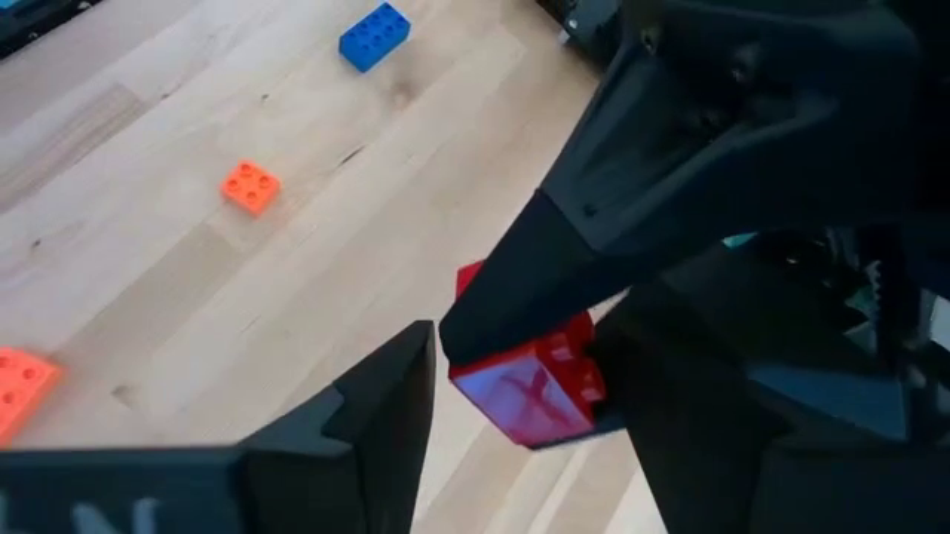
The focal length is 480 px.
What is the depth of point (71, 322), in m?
0.336
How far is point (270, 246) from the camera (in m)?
0.390
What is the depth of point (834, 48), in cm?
6.0
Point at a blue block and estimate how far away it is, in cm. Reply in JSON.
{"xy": [371, 39], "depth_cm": 44.1}
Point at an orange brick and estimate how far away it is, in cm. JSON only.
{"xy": [248, 186], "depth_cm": 37.7}
